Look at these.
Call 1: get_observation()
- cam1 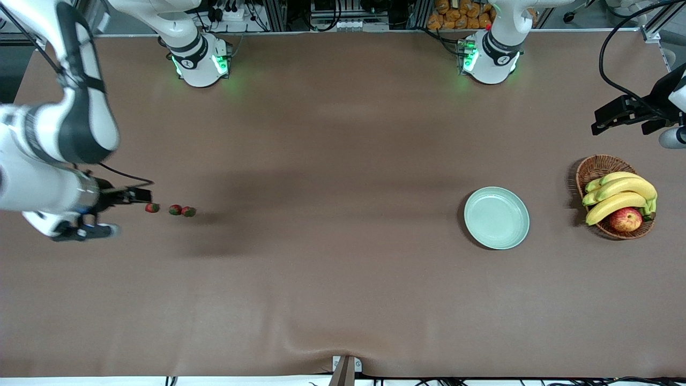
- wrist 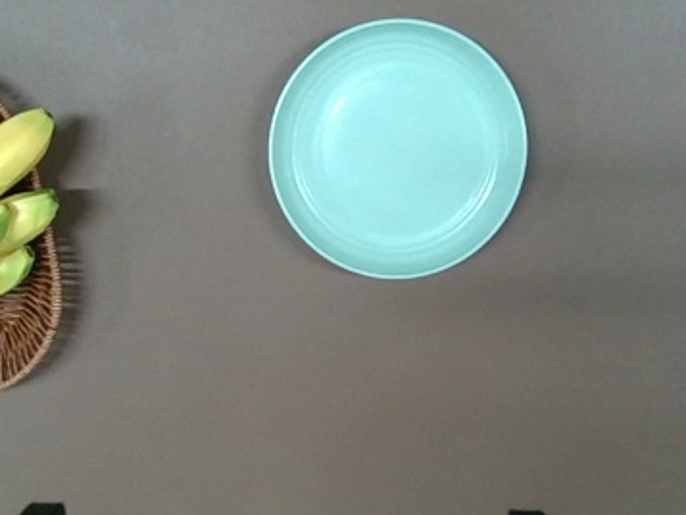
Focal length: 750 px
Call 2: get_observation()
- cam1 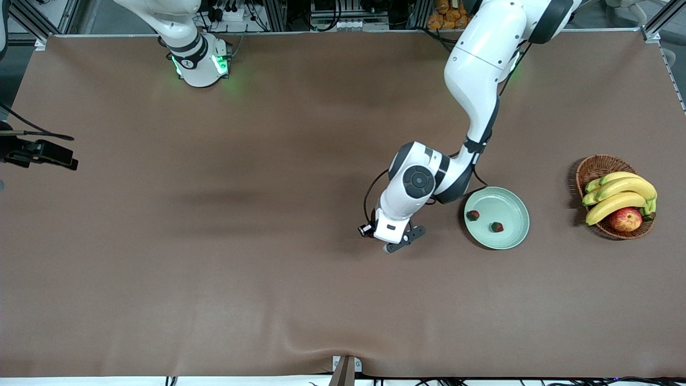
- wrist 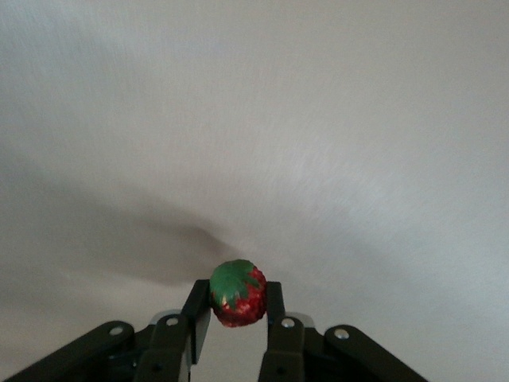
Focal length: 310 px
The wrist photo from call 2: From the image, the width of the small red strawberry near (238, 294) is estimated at 2.6cm.
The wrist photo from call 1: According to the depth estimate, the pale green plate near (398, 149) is 59.2cm from the camera.
